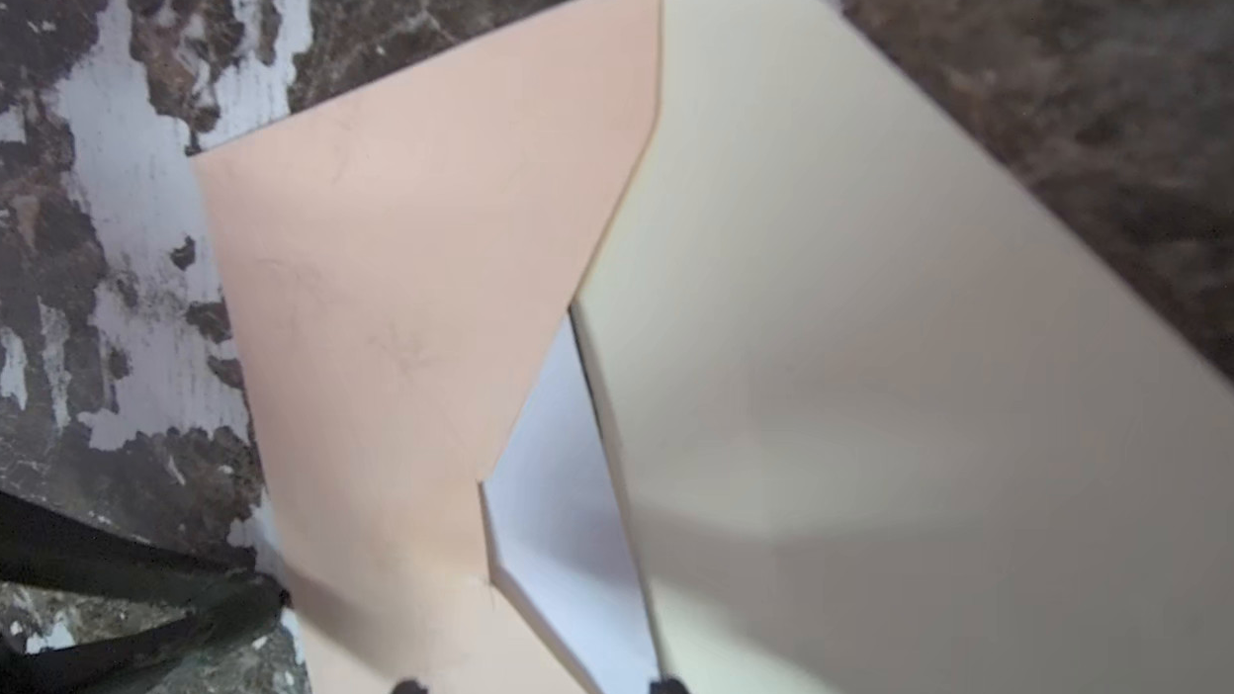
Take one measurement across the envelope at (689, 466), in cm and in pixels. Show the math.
Real span ~ 16.5 cm
Opposite edges: (284, 557), (1196, 353)
Span in the image = sqrt((1196 - 284)**2 + (557 - 353)**2) = 935 px
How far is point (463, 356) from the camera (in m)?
0.125
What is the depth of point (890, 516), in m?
0.096
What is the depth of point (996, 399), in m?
0.088
